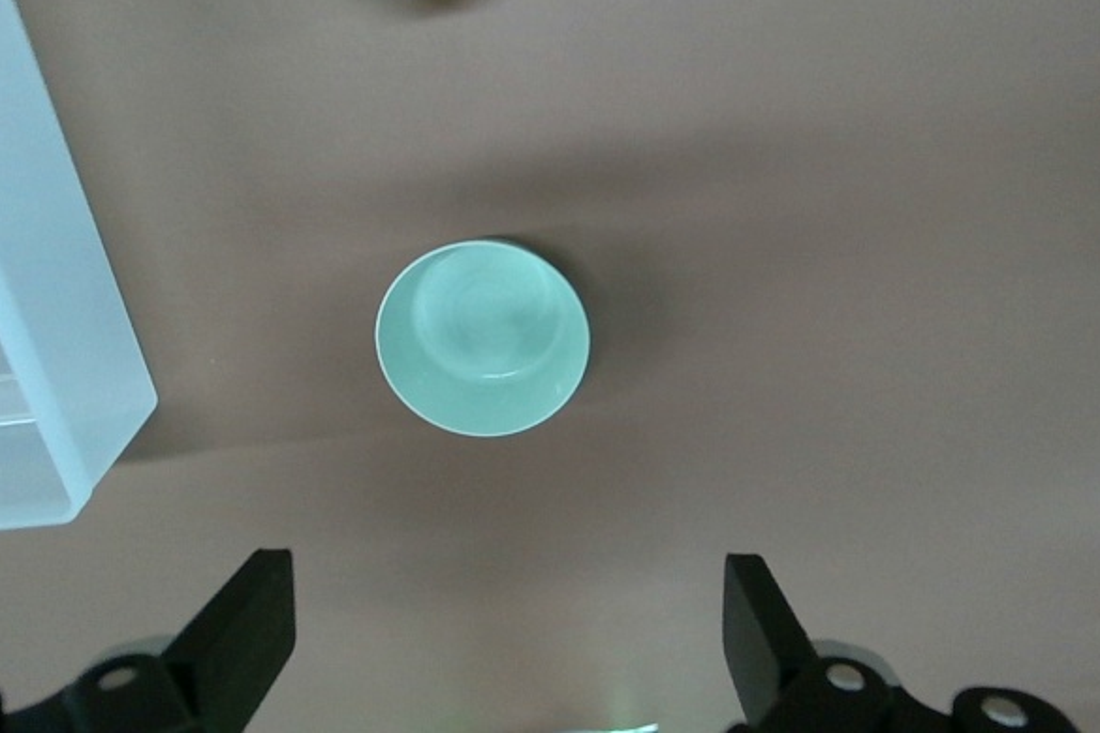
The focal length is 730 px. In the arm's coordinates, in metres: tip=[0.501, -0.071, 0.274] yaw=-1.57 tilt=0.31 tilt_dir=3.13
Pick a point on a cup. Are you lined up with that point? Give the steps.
Cup: at (484, 329)
Where the gripper would land: (540, 209)
Gap right in the image ~ -0.038 m
Gap up in the image ~ -0.077 m
Image right, in the arm's axes = (cos(yaw), sin(yaw)) = (cos(-1.57), sin(-1.57)) = (0.001, -1.000)
Image up, in the arm's axes = (-sin(yaw), cos(yaw)) = (1.000, 0.001)
Move = gap right * image right + gap up * image up = -0.038 * (0.001, -1.000) + (-0.077) * (1.000, 0.001) = (-0.077, 0.038) m
Goal = tip + move = (0.501, -0.071) + (-0.077, 0.038) = (0.424, -0.033) m
Length of the move = sqrt((-0.077)**2 + 0.038**2) = 0.086 m
Lined up (within 0.02 m)? 0.086 >= 0.02, so no
